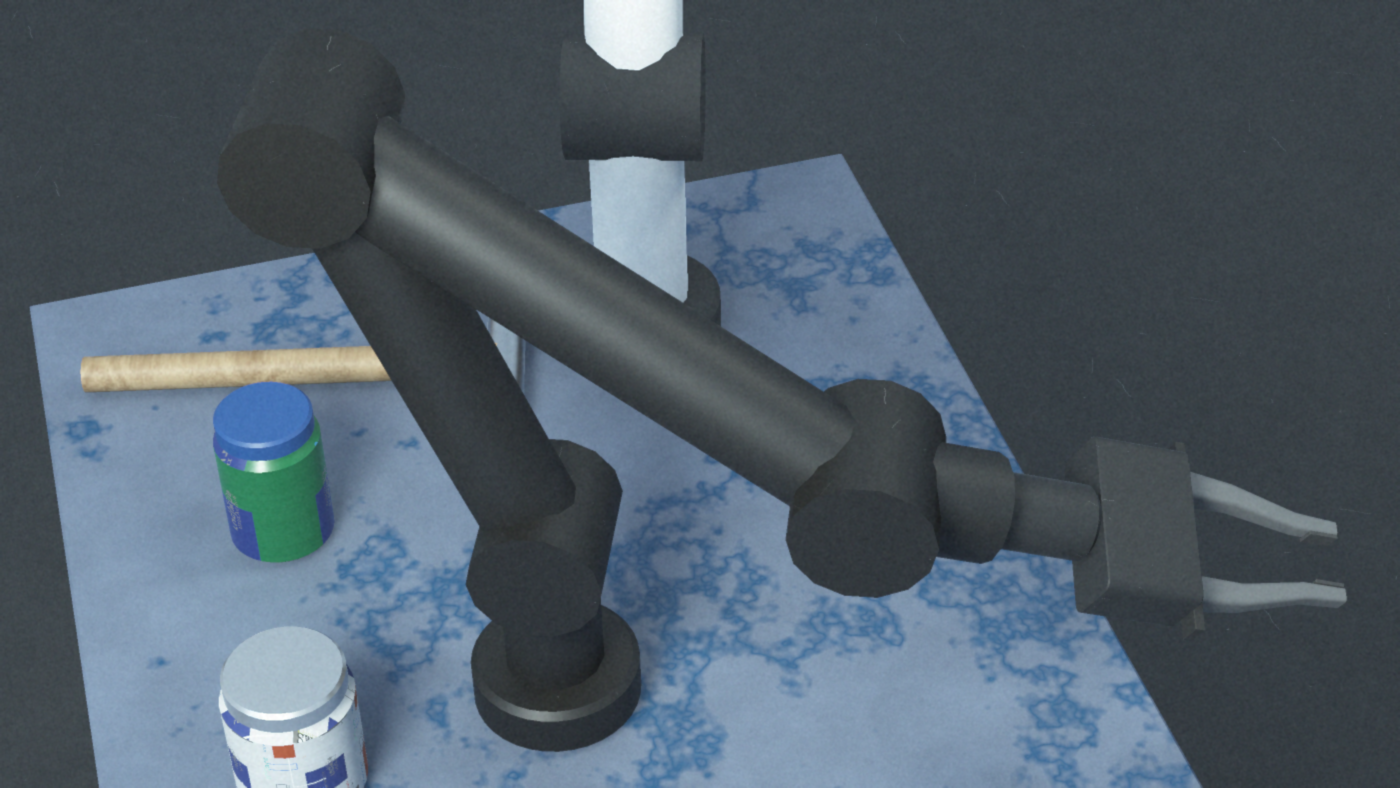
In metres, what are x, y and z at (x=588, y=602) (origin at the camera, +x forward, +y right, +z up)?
(1.422, -0.063, -0.117)

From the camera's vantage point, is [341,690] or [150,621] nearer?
[341,690]

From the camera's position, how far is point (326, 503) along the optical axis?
161.9 cm

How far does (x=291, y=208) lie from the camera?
1.259m

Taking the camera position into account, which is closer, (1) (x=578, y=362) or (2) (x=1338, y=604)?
(1) (x=578, y=362)

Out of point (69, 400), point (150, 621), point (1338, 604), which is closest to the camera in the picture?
point (1338, 604)

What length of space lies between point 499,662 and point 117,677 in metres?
0.243

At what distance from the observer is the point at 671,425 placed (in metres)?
1.288

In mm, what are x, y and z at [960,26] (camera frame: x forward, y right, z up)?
(3347, 345, 487)

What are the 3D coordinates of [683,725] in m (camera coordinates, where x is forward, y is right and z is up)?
(1.517, -0.010, -0.199)

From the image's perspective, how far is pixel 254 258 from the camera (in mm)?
3000

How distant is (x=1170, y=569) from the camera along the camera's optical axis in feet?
4.355

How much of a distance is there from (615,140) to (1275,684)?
1126 millimetres

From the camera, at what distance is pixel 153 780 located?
149.2cm

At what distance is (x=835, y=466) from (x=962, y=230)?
1.777 metres

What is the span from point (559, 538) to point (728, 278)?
0.477 m

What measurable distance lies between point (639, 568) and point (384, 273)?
1.256ft

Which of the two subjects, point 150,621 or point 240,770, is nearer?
point 240,770

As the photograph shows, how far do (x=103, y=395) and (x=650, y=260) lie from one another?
15.47 inches

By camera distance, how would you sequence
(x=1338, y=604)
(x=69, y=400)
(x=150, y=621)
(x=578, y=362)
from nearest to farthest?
(x=578, y=362) → (x=1338, y=604) → (x=150, y=621) → (x=69, y=400)

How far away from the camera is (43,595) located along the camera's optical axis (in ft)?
8.486

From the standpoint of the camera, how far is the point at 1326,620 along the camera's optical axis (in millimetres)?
2530

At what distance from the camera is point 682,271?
1.745 metres
